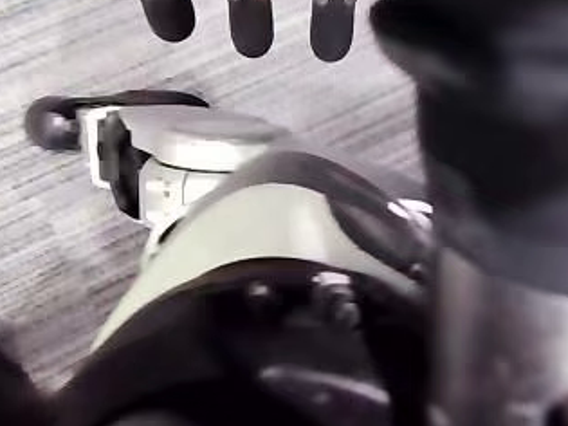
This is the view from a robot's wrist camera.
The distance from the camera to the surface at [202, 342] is 12.2 cm.
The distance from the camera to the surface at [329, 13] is 18.5 cm.
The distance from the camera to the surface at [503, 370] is 7.9 cm.
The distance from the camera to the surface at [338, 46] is 20.4 cm.
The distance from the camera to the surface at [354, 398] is 11.0 cm.
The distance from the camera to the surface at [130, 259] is 60.1 cm.
